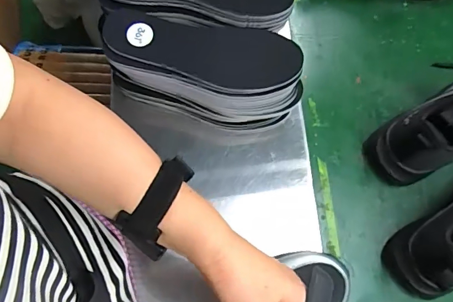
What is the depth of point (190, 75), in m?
0.42
